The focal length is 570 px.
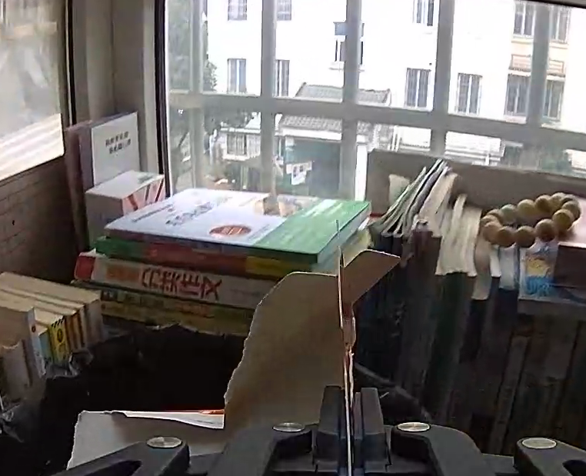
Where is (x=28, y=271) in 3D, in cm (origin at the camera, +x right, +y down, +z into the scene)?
(-32.3, 3.7, 64.6)

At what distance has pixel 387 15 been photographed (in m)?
0.685

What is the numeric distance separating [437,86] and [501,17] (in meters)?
0.122

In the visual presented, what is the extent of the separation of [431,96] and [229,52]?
286 millimetres

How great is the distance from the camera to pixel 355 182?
0.773 m

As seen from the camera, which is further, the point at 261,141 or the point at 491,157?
the point at 261,141

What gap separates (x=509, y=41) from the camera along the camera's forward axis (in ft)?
2.096

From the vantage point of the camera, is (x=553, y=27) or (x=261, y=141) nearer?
(x=553, y=27)

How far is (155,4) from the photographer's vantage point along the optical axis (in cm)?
70.5

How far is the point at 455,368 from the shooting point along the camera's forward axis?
0.493 m

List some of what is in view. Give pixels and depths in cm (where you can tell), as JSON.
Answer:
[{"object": "wooden bead bracelet", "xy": [528, 223]}, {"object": "black liner", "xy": [144, 361], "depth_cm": 39.7}, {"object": "flattened orange cardboard box", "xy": [301, 342]}]

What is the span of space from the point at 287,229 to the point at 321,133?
0.276m

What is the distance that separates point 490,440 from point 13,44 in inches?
27.09

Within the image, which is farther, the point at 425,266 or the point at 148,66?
the point at 148,66

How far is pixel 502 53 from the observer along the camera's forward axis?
64.7 centimetres

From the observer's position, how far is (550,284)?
465 millimetres

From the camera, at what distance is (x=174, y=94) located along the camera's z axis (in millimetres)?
782

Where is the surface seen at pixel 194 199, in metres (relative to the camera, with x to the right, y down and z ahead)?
(-0.113, -0.044, 0.648)
